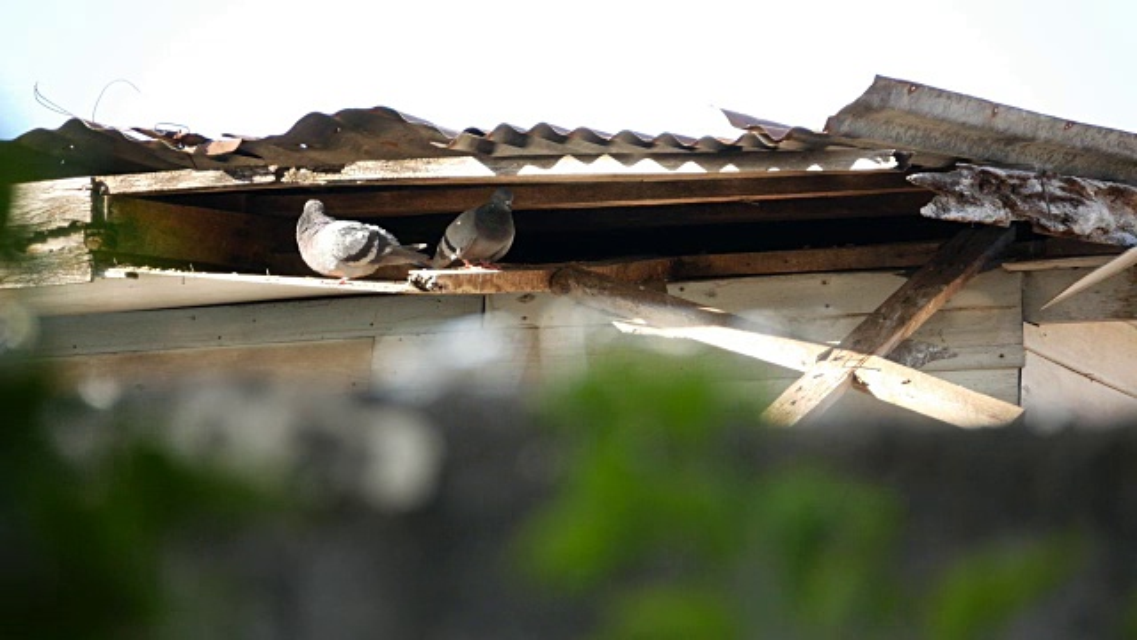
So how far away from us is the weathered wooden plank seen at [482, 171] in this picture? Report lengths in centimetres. 497.1
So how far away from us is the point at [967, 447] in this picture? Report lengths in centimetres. 276.8
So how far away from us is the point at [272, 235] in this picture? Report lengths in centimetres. 586.8
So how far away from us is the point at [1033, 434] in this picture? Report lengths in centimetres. 280.0
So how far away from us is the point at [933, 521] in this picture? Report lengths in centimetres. 271.1
